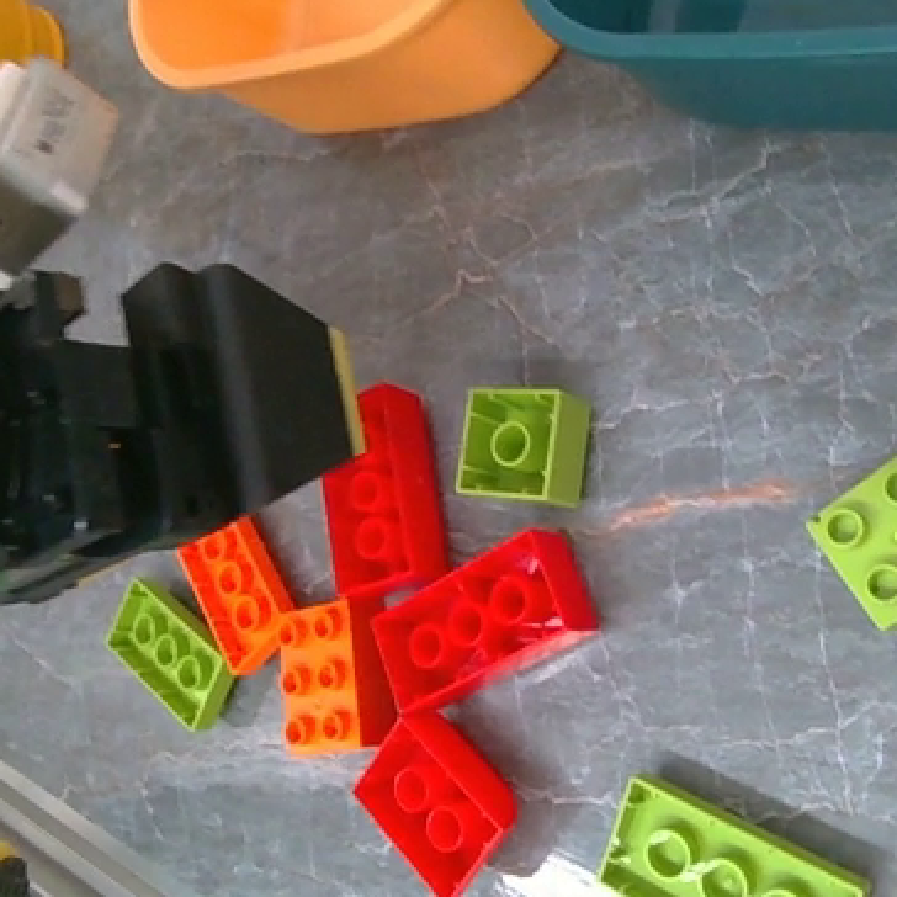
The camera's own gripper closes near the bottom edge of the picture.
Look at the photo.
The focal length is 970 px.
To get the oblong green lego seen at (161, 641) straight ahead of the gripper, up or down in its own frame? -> Down.
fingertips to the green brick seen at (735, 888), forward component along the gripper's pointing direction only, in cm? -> Approximately 11.1 cm.
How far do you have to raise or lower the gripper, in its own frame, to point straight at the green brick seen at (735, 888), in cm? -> Down: 11.8 cm.
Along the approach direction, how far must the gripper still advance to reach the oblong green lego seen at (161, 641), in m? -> Approximately 0.245 m.
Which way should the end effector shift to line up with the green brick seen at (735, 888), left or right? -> Right.
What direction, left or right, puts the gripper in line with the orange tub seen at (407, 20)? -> Left.
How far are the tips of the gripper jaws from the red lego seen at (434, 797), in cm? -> Approximately 19.4 cm.
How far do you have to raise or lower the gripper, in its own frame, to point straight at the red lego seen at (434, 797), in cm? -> Down: 12.2 cm.
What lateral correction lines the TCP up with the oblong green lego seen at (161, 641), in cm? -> Left: 13.2 cm.
